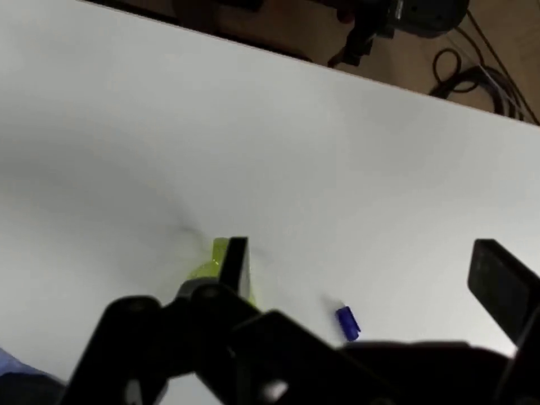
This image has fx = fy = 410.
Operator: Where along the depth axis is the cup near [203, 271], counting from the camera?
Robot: The cup near [203, 271] has a depth from the camera of 46.4 centimetres.
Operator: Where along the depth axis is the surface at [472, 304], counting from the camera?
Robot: The surface at [472, 304] has a depth from the camera of 52.2 centimetres.
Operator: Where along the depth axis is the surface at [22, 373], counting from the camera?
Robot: The surface at [22, 373] has a depth from the camera of 46.9 centimetres.
